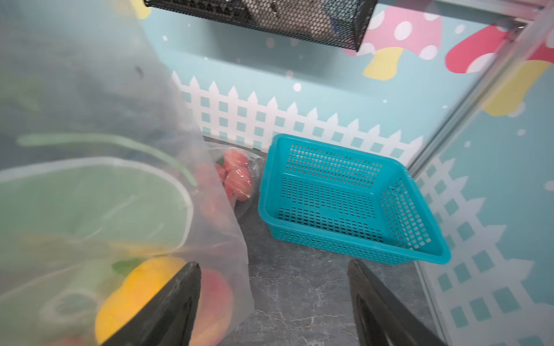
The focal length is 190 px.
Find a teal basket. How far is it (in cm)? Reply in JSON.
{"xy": [343, 202], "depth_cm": 53.1}
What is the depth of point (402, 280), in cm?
40.9
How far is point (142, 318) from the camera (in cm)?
6.2
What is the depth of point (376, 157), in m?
0.526
